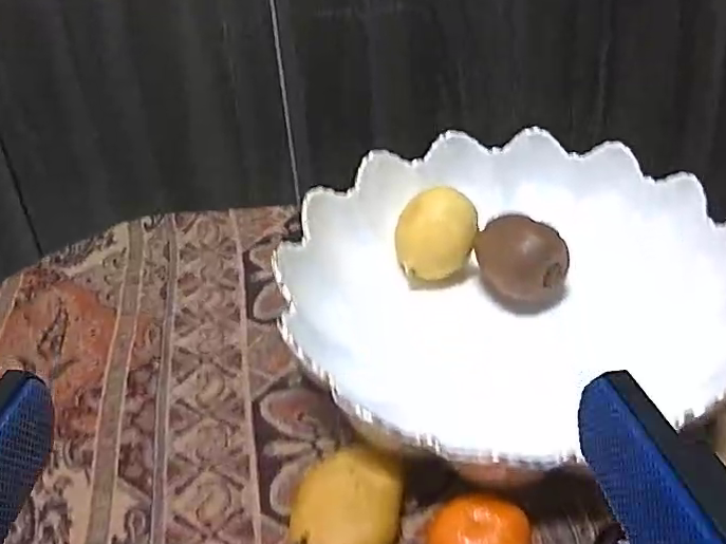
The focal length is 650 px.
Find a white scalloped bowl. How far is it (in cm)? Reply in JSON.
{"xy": [449, 372], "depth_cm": 35.6}
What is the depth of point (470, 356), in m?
0.365
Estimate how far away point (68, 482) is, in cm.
30.9
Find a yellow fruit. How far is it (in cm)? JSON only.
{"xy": [438, 224], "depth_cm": 40.2}
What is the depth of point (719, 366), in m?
0.276
